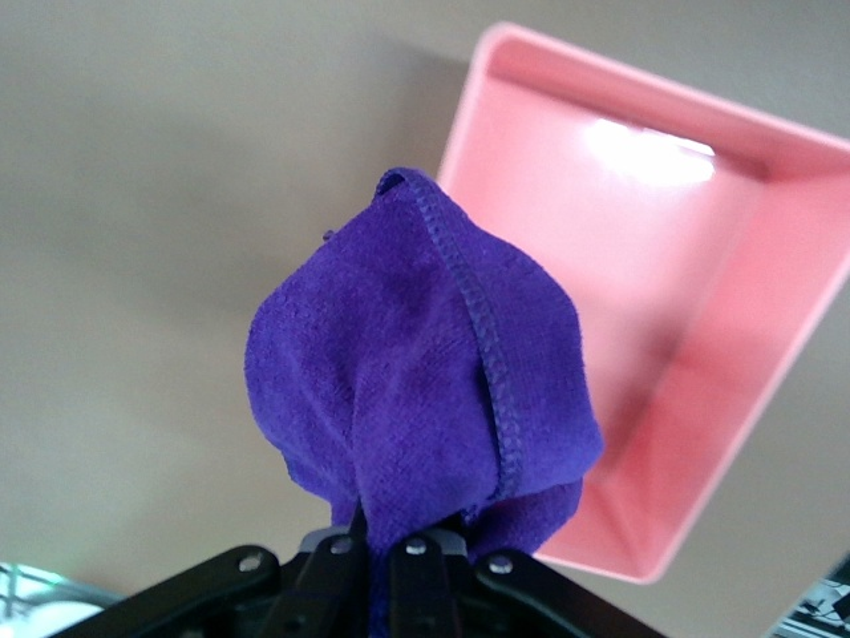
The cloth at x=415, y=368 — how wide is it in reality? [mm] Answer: 107 mm
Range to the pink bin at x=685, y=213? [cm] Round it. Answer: 38 cm
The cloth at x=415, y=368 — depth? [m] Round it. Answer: 0.13 m
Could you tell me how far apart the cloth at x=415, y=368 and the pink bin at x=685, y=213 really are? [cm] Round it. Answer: 33 cm
